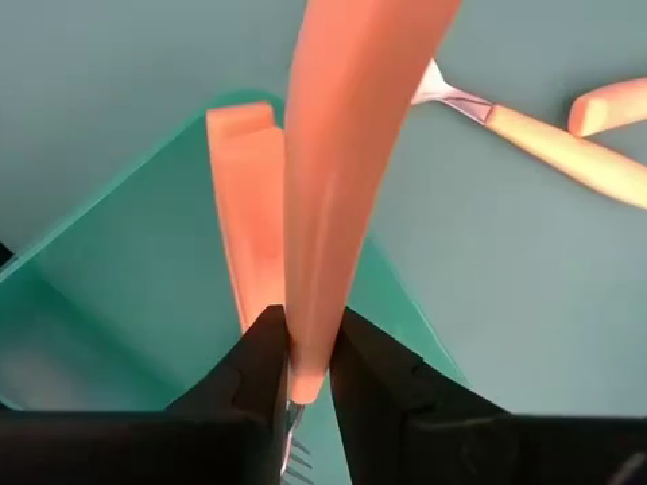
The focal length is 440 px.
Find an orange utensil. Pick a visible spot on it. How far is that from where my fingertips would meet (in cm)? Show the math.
Where the fingertips would meet: pixel (304, 323), depth: about 11.0 cm
Orange utensil: pixel (630, 101), depth: about 19.8 cm
Ahead = object depth - fingertip depth = 19.8 - 11.0 = 8.8 cm
Right of the fingertips: about 15.8 cm
Down from the fingertips: about -8.6 cm
Straight-line distance = sqrt(ahead^2 + right^2 + down^2) = sqrt(8.8^2 + 15.8^2 + (-8.6)^2) = 20.0 cm
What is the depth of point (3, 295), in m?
0.177
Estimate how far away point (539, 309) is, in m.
0.270
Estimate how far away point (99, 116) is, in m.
0.172
